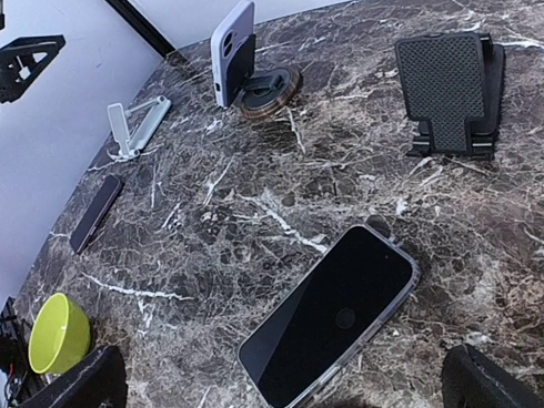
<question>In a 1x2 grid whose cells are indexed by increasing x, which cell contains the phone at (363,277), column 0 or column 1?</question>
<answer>column 1</answer>
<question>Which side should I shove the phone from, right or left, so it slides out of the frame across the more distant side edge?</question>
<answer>right</answer>
